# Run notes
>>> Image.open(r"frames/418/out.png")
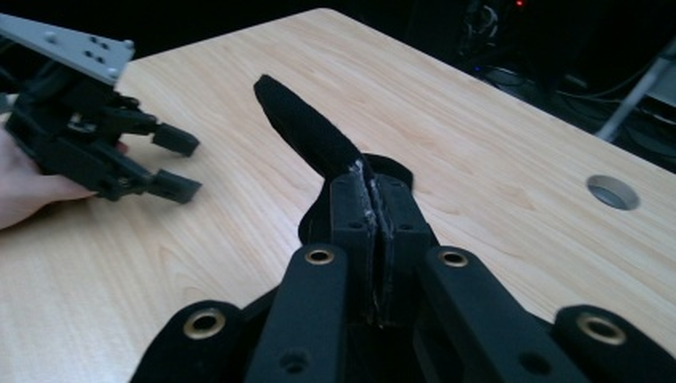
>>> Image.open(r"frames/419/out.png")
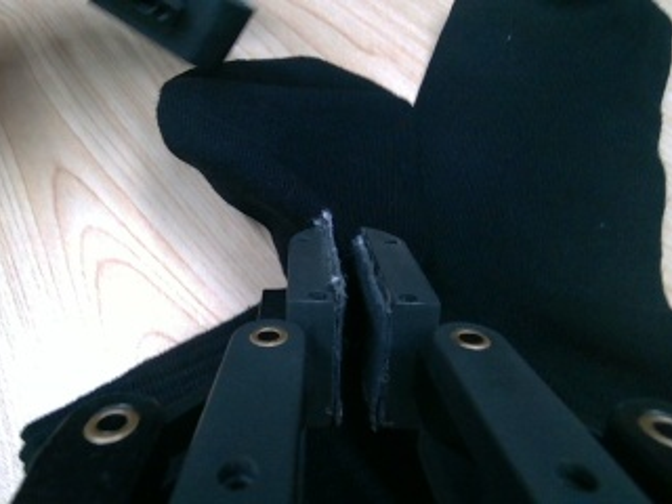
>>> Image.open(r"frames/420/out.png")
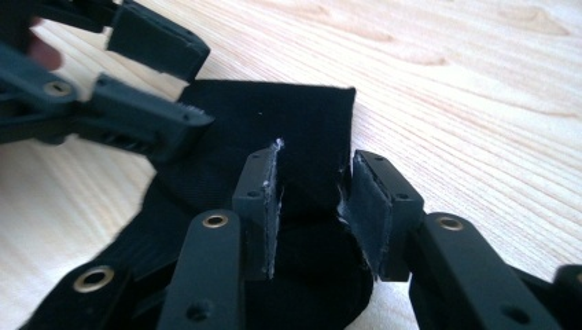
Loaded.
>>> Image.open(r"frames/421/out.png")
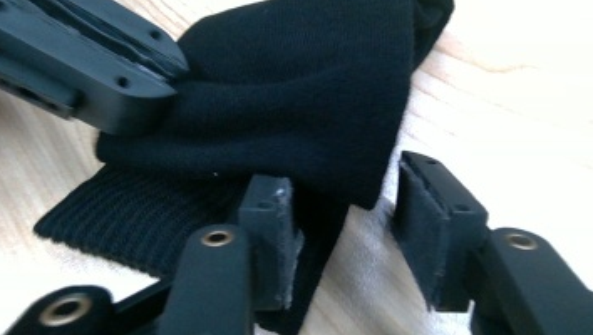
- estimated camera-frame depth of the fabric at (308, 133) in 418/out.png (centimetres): 11.8
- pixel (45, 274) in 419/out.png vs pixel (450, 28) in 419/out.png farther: pixel (450, 28) in 419/out.png
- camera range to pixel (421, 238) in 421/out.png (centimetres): 7.2
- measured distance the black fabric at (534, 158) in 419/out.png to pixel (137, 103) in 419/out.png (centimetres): 14.6
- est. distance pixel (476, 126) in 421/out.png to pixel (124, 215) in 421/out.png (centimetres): 11.8
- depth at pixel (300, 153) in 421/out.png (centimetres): 8.7
